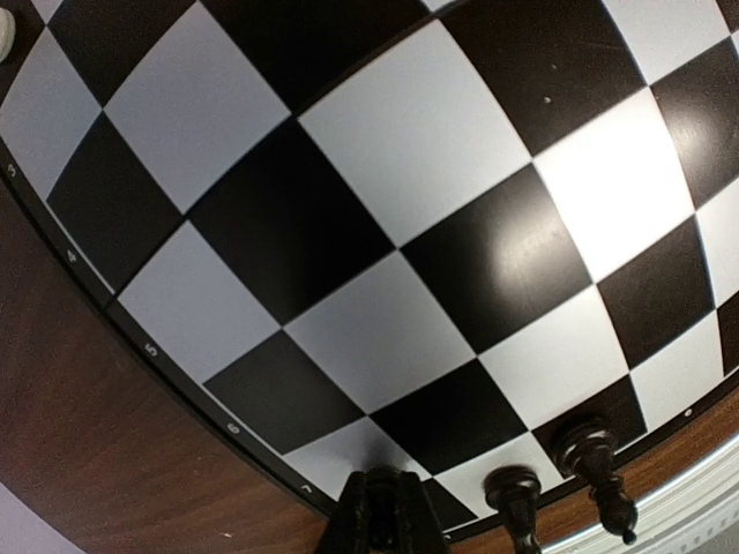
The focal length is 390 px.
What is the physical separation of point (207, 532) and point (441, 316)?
174mm

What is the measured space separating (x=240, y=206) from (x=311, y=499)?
0.094 m

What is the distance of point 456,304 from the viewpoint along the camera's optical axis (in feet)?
0.266

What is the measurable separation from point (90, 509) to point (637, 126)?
30.6 cm

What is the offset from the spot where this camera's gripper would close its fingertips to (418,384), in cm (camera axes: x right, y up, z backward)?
(0.8, 3.0, 0.3)

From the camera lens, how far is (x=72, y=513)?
176mm

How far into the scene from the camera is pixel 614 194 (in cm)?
6.9

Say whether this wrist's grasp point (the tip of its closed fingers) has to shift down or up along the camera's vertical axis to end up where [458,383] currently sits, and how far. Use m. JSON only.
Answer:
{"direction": "up", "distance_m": 0.030}

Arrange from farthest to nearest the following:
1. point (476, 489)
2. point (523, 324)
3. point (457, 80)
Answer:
point (476, 489), point (523, 324), point (457, 80)

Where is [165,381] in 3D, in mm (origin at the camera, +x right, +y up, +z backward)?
(-59, -26, -95)

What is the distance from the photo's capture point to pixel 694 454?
12.9cm

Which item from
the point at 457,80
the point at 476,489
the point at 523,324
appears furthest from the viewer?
the point at 476,489

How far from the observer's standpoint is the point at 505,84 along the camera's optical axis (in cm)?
6.2

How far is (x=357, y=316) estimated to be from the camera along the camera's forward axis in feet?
0.274

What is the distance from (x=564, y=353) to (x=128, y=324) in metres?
0.111

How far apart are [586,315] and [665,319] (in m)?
0.025

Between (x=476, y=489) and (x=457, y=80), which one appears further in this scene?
(x=476, y=489)

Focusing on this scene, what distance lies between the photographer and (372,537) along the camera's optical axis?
7.7 cm

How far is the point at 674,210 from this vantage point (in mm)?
69

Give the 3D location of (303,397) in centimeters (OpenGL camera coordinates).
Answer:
(-1.9, -2.7, -9.4)

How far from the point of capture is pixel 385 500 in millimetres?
87

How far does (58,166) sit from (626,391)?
0.160 metres

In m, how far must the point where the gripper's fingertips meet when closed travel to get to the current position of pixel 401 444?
0.013

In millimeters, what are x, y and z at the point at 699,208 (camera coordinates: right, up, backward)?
(75, 19, -69)

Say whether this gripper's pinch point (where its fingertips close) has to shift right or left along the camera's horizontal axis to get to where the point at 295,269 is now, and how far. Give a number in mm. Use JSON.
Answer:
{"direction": "left", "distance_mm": 19}

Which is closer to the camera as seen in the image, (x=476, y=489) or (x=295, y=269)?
(x=295, y=269)
